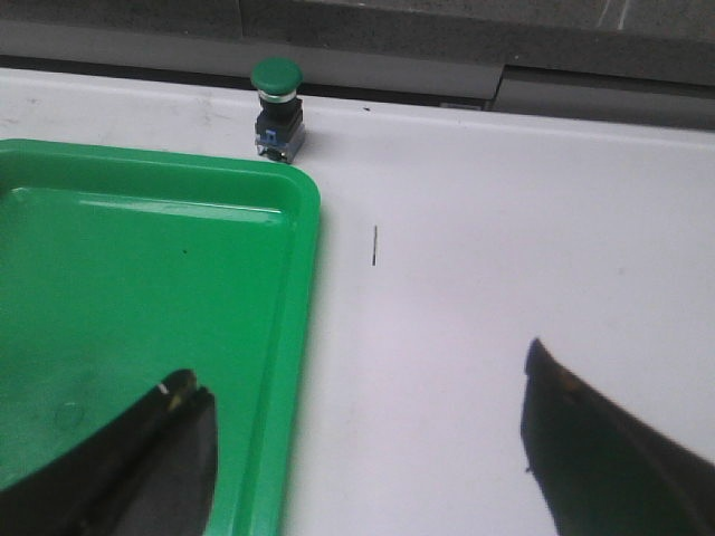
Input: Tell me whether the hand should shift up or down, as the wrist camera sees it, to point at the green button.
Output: up
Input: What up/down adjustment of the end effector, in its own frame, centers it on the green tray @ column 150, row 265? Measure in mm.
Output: 71 down
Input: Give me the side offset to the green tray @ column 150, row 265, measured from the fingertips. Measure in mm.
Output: 148 to the left
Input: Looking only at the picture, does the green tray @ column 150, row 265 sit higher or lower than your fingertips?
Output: Higher
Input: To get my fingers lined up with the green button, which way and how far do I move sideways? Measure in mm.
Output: 62 to the left
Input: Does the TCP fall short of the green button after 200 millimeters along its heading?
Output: Yes
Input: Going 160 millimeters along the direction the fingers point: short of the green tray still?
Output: Yes
